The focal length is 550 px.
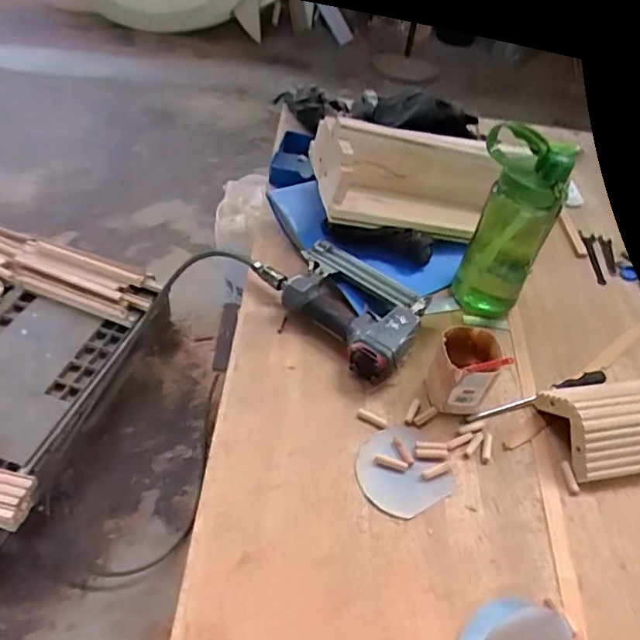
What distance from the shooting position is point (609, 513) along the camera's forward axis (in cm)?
65.7

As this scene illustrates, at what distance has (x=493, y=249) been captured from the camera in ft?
2.726

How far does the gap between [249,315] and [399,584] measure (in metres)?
0.423

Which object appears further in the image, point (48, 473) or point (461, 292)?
point (48, 473)

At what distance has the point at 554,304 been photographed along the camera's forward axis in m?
0.970

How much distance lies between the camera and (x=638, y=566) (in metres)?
0.617

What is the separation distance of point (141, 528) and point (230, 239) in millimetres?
793

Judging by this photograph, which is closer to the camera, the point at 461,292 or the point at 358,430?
the point at 358,430

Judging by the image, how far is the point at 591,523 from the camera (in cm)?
64.7

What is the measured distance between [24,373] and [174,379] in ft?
1.368

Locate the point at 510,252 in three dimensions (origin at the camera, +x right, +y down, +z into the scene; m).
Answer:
(0.286, -0.101, 0.823)

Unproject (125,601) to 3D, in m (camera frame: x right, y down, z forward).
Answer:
(-0.431, 0.623, 1.214)

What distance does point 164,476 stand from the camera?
146.0 centimetres

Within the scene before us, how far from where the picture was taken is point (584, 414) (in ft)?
2.213

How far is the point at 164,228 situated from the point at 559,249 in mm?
1448

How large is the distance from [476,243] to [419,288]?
12.9 centimetres

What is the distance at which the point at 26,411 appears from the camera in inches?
52.16

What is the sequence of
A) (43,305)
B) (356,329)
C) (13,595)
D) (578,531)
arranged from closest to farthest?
(578,531) < (356,329) < (13,595) < (43,305)

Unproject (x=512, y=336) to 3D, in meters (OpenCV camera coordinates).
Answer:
(0.298, 0.026, 0.849)

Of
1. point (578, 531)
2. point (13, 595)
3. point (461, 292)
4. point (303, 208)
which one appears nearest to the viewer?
point (578, 531)

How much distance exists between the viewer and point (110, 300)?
5.145ft

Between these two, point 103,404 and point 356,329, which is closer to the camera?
point 356,329

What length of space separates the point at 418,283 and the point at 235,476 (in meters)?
0.464
